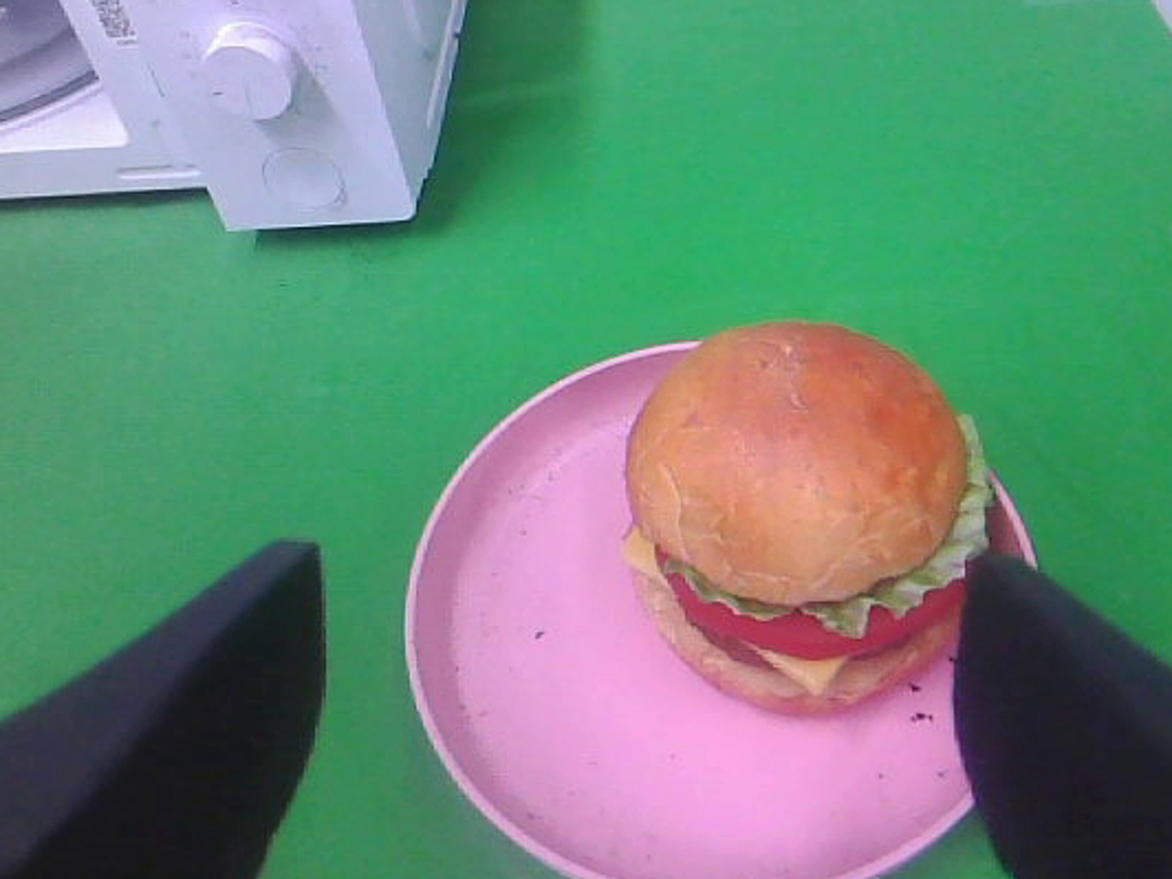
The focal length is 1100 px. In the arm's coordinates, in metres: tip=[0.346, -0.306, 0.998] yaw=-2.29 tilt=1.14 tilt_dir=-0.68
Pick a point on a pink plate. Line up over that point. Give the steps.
Pink plate: at (540, 690)
Going straight down, the gripper lands: below the picture
Offset right in the picture: about -0.052 m
Offset up in the picture: about 0.120 m
Picture right, in the arm's axes = (cos(yaw), sin(yaw)) = (cos(-2.29), sin(-2.29)) = (-0.659, -0.752)
Picture up, in the arm's axes = (-sin(yaw), cos(yaw)) = (0.752, -0.659)
Move = offset right * picture right + offset up * picture up = -0.052 * (-0.659, -0.752) + 0.120 * (0.752, -0.659) = (0.125, -0.040) m
Goal = tip + move = (0.346, -0.306) + (0.125, -0.040) = (0.471, -0.346) m
Length of the move = sqrt(0.125^2 + (-0.040)^2) = 0.131 m
Lined up before the move (within 0.02 m)? 0.131 >= 0.02, so no
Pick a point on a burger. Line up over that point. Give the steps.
Burger: at (798, 487)
Going straight down, the gripper lands: below the picture
Offset right in the picture: about 0.035 m
Offset up in the picture: about 0.133 m
Picture right, in the arm's axes = (cos(yaw), sin(yaw)) = (cos(-2.29), sin(-2.29)) = (-0.659, -0.752)
Picture up, in the arm's axes = (-sin(yaw), cos(yaw)) = (0.752, -0.659)
Move = offset right * picture right + offset up * picture up = 0.035 * (-0.659, -0.752) + 0.133 * (0.752, -0.659) = (0.077, -0.114) m
Goal = tip + move = (0.346, -0.306) + (0.077, -0.114) = (0.423, -0.420) m
Length of the move = sqrt(0.077^2 + (-0.114)^2) = 0.138 m
Lined up before the move (within 0.02 m)? 0.138 >= 0.02, so no
